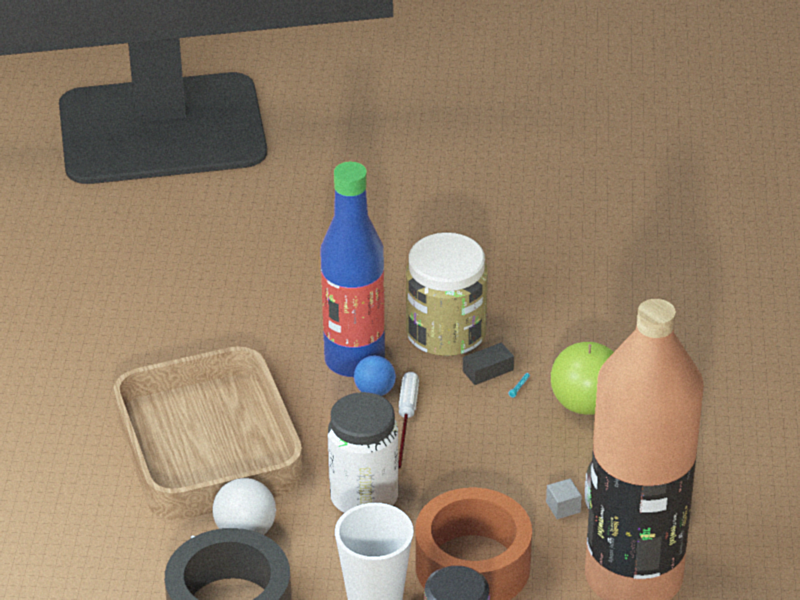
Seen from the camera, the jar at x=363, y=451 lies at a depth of 2.13 m.
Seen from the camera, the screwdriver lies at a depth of 2.28 m.
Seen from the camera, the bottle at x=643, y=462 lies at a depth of 1.98 m.
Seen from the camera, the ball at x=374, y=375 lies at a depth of 2.28 m.
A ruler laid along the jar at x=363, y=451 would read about 0.10 m.
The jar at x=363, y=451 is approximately 0.06 m in width.
